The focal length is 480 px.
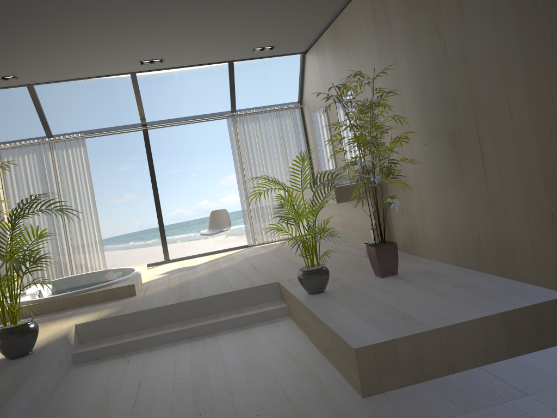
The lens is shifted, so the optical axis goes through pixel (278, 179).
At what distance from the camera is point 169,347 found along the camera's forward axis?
397 centimetres

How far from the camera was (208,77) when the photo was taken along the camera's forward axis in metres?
17.7

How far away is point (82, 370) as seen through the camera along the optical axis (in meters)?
3.75

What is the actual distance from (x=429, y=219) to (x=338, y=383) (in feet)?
6.59

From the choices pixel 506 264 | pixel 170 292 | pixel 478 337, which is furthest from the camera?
pixel 170 292

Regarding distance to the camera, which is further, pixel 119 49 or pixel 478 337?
pixel 119 49

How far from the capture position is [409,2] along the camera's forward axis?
13.2 feet

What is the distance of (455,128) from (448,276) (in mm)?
1129

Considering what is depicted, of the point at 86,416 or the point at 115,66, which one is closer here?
the point at 86,416

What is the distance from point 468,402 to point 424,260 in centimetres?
214

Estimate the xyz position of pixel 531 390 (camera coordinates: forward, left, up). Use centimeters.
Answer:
(232, -122, -101)

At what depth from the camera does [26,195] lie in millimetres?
6822

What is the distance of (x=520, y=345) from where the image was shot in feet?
8.91

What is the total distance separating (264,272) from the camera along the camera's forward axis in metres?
5.13

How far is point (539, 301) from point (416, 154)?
1828 mm

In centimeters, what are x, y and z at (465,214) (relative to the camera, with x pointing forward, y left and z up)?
(374, -145, -27)

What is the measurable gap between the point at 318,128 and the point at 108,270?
11.5 feet

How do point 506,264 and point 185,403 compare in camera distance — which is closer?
point 185,403

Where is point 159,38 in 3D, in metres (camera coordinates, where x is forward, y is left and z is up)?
(5.46, 1.35, 1.60)

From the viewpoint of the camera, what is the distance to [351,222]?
5969 millimetres

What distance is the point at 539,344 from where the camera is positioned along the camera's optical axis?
274 cm

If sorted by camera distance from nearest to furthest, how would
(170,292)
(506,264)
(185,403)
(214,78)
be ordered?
(185,403) → (506,264) → (170,292) → (214,78)

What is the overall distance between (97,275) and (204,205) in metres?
11.1
